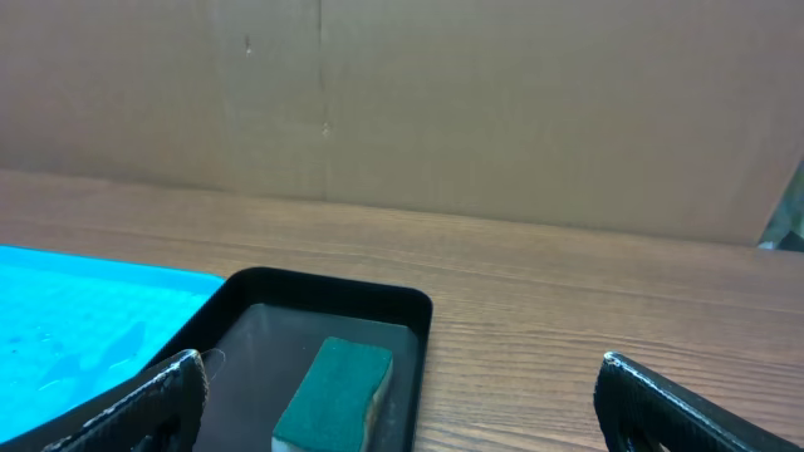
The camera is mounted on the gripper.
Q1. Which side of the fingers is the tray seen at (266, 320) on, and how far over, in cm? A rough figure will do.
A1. left: 12

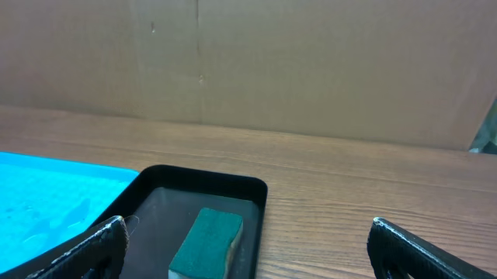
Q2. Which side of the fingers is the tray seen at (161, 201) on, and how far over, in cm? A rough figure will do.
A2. left: 13

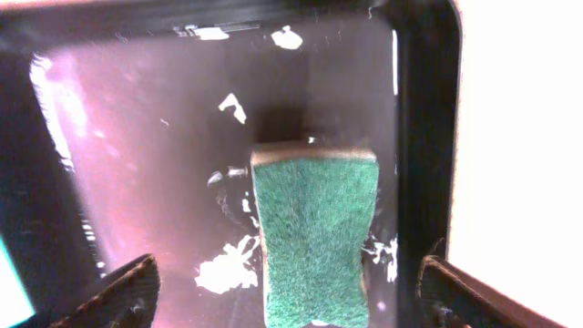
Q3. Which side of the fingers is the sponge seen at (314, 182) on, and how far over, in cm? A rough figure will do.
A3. right: 1

